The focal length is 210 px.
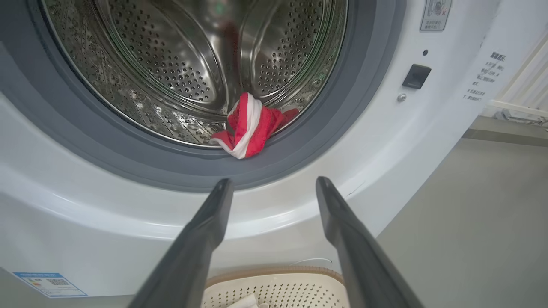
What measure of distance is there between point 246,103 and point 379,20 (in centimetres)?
17.1

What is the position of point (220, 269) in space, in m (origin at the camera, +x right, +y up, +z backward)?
(-0.094, -0.180, -0.360)

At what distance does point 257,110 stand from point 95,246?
28.1cm

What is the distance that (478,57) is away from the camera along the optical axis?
0.179 m

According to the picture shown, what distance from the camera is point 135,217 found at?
0.871ft

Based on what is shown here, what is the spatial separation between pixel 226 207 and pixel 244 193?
0.613ft

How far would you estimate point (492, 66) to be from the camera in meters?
0.188

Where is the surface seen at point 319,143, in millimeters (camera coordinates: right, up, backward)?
(51, 25, -238)

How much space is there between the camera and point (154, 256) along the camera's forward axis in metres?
0.303

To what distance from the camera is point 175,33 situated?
446 mm

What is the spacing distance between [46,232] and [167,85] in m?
0.399

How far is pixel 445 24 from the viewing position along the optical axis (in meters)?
0.174

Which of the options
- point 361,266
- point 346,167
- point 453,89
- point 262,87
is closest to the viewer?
point 361,266

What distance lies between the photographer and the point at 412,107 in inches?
8.86

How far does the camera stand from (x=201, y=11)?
42.7 cm

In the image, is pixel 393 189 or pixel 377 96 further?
pixel 393 189

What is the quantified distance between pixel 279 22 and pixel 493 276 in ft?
3.045

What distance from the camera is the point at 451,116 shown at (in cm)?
22.0

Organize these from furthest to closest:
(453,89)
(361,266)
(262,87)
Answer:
(262,87) > (453,89) > (361,266)

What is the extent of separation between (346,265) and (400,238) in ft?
2.335

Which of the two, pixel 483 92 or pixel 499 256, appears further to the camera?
pixel 499 256

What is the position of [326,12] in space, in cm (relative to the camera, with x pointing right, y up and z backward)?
(11.6, 34.4, -45.2)
